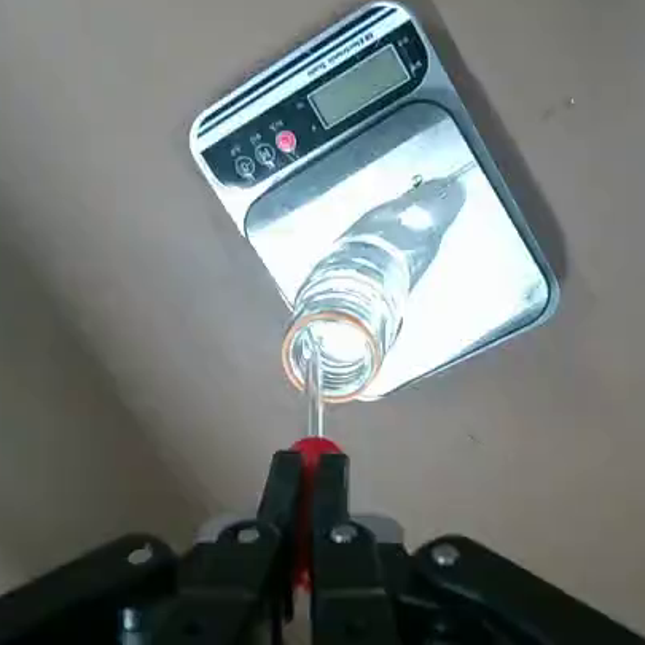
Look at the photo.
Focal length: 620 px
**Question:** What is the Euclidean distance from the gripper fingertips to the dropper seen at (308, 456)?
**Answer:** 15 millimeters

